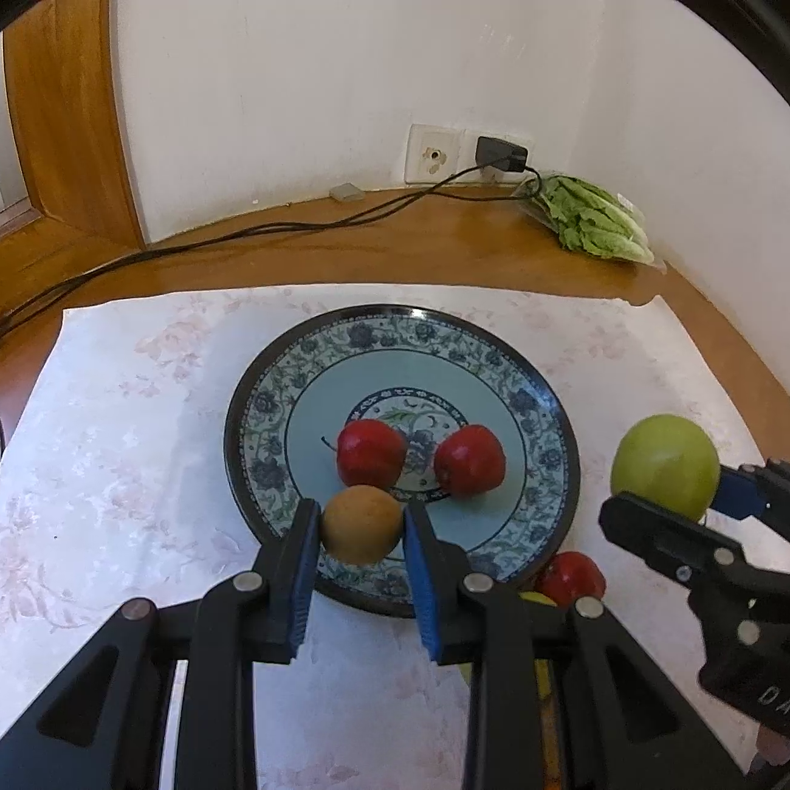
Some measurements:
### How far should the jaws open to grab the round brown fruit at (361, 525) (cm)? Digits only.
2.5

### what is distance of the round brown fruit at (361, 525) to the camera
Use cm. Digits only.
10.8

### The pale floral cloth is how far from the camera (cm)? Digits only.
15.1

